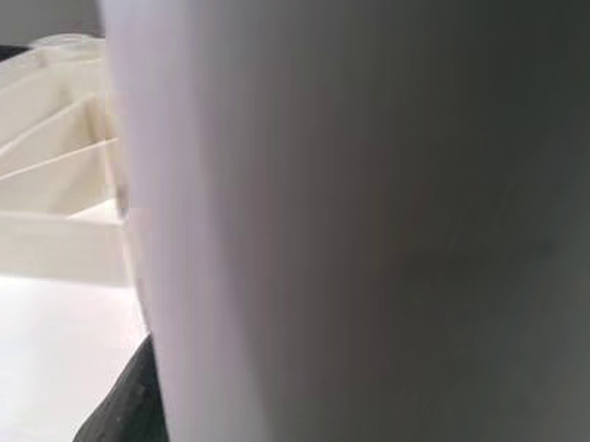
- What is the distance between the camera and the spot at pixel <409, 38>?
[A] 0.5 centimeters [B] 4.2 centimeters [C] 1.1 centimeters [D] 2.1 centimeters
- B
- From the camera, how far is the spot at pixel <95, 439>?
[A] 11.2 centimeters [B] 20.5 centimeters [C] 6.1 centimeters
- C
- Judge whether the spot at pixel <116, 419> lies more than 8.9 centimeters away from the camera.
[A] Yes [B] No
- B
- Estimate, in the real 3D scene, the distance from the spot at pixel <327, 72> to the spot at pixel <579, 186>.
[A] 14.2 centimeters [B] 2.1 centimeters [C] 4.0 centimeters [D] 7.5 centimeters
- B
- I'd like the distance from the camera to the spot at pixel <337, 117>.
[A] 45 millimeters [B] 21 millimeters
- A
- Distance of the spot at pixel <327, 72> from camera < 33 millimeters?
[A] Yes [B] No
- B
